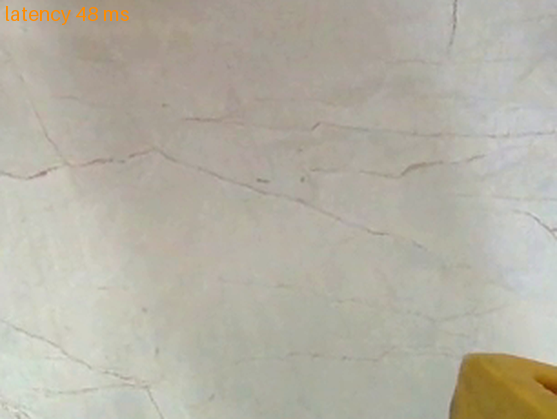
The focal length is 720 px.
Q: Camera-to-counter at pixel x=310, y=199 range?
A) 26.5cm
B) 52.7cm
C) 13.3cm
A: A
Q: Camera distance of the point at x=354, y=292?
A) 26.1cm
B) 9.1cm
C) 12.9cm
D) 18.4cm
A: A
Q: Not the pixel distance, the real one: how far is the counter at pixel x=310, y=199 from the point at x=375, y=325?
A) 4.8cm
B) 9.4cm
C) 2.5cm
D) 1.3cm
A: A
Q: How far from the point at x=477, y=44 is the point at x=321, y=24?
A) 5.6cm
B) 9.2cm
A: A
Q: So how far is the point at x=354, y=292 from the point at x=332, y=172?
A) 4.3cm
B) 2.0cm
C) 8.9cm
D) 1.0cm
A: A
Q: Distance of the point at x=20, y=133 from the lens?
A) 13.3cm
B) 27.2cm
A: B
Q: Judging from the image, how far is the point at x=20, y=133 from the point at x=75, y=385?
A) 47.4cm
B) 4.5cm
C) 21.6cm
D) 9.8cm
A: D
